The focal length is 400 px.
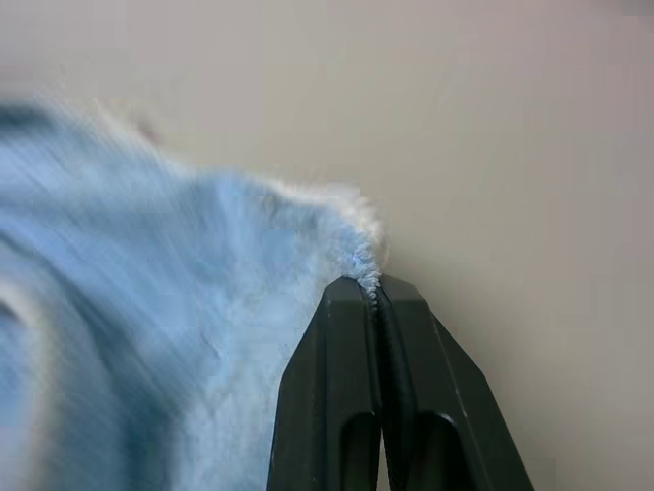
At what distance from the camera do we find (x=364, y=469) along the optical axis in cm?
6.2

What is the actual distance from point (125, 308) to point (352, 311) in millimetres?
81

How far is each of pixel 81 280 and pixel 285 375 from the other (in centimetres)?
9.4

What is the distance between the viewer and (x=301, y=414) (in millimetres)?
61

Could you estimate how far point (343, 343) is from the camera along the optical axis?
0.069m

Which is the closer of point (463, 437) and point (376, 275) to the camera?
point (463, 437)

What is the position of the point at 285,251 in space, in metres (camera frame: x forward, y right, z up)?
(0.114, -0.010, -0.002)

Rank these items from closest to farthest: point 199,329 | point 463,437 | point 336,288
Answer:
point 463,437, point 336,288, point 199,329

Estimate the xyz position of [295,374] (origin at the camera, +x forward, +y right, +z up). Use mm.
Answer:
(68, -4, -22)

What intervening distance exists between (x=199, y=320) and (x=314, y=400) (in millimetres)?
67

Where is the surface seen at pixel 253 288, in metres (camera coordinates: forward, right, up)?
(0.118, -0.020, -0.013)

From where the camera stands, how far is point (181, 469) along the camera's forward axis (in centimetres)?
9.7

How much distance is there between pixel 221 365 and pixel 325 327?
5.0 cm

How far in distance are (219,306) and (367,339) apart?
62mm

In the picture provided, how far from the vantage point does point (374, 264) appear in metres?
0.091

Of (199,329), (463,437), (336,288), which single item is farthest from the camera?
(199,329)

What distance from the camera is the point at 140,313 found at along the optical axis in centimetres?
12.1

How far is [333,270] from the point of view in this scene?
0.105 metres

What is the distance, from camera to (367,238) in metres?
0.095

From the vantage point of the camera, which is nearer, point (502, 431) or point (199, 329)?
point (502, 431)

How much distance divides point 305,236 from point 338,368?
49mm

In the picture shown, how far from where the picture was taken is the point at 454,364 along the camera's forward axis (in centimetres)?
6.6

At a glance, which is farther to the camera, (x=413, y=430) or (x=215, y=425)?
(x=215, y=425)
